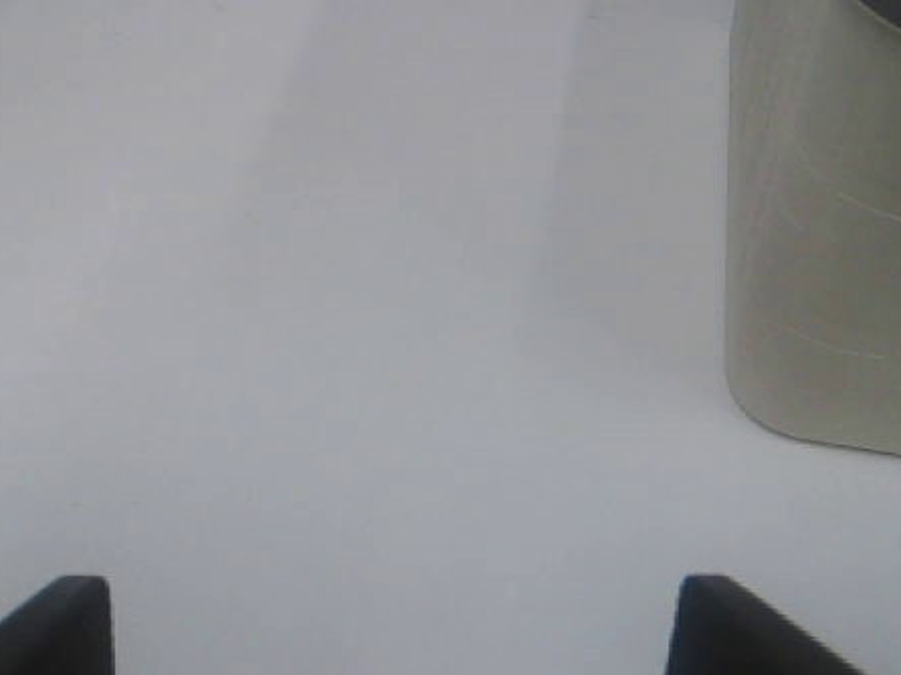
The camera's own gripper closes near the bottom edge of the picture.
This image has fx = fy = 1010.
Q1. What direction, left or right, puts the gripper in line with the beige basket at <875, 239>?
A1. Pretty sure it's right.

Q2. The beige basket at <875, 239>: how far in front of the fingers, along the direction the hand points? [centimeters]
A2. Estimated 21.3 cm.

